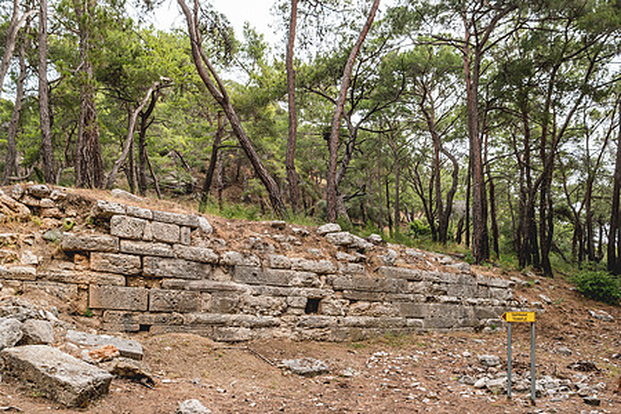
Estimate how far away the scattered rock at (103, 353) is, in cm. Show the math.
Opposite edges: (89, 357), (118, 349)
Real size ~ 30.3 cm
Size in the image = sqrt((118 - 89)**2 + (357 - 349)**2) = 30 px
Focal length ~ 410 px
Depth = focal length * real size / size in the image = 410 * 30.3 / 30 = 414.1 cm
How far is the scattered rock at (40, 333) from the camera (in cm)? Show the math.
Opposite edges: (22, 331), (55, 331)
Real size ~ 31.2 cm
Size in the image = 55 - 22 = 33 px
Depth = focal length * real size / size in the image = 410 * 31.2 / 33 = 387.6 cm
